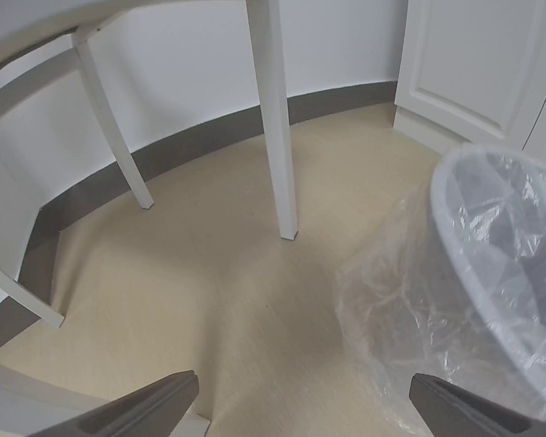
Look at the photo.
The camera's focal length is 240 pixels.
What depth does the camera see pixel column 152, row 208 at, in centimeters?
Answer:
Around 55.0 cm.
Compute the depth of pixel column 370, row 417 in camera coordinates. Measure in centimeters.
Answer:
Maybe 20.0 cm.
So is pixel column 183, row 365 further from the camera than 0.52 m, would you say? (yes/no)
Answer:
No
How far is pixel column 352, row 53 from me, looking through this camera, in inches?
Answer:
The depth is 28.2 in.
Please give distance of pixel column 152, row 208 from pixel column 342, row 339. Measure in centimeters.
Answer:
I'd say 50.9 cm.
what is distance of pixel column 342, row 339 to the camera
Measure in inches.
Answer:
Looks like 11.0 in.
